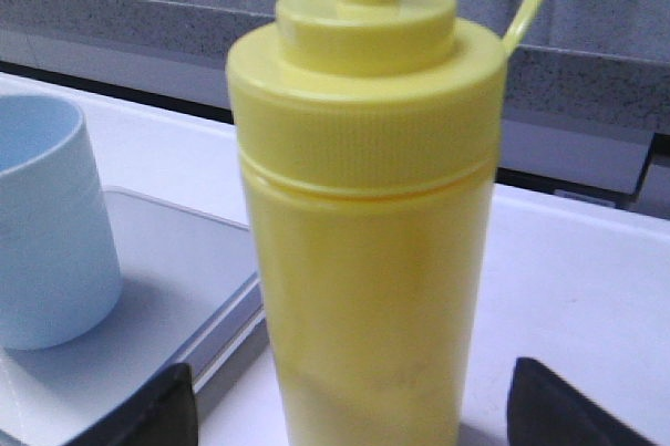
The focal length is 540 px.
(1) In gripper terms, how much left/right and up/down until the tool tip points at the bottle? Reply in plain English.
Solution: Translate 0.0 cm to the right and 6.2 cm up.
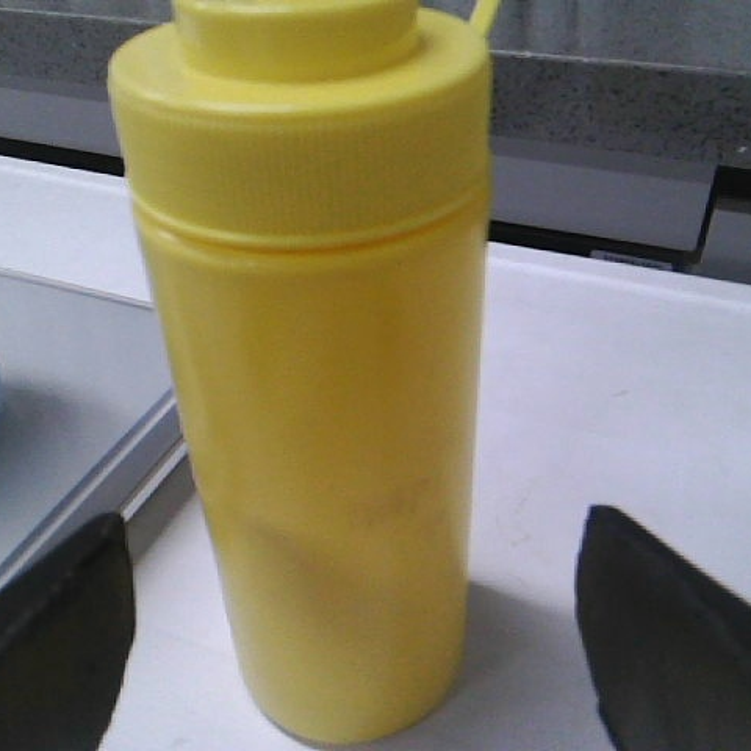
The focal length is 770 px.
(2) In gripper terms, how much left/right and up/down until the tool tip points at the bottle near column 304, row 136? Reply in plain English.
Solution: Translate 1.0 cm to the left and 6.2 cm up.
